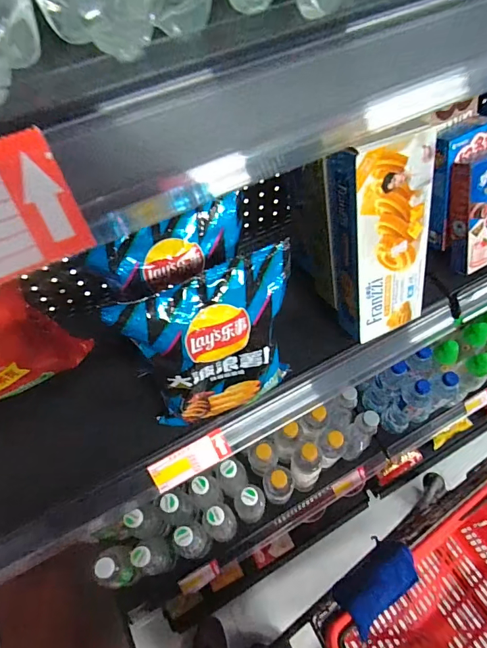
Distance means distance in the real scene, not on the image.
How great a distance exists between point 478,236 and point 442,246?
0.04 metres

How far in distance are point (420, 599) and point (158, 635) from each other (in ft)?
2.26

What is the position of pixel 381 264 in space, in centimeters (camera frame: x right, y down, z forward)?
(14.8, -6.4, 44.0)

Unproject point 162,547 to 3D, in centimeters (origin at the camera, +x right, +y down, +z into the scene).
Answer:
(-15.5, 43.1, 78.7)

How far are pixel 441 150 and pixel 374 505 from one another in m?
1.06

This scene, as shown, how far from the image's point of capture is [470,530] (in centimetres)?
87.6

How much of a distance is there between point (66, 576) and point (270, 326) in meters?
0.83

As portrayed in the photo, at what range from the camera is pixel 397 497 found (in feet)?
4.13

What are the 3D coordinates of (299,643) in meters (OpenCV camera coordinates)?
(0.137, 0.786, 1.004)

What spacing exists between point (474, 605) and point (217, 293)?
899mm

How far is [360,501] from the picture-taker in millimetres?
1201

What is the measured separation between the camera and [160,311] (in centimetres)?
32.8

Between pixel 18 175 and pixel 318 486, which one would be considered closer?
pixel 18 175

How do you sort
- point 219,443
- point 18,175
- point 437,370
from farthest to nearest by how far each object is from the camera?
point 437,370
point 219,443
point 18,175

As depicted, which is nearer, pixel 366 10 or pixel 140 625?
pixel 366 10

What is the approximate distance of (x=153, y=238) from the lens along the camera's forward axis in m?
0.38

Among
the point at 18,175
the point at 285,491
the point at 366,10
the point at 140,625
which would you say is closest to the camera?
the point at 18,175

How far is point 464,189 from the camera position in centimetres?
50.4

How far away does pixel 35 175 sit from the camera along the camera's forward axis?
0.13 metres

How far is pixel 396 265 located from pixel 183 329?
25.5 centimetres

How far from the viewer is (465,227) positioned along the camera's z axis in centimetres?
52.3

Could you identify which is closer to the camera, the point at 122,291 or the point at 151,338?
the point at 151,338

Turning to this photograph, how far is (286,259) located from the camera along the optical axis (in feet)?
1.21
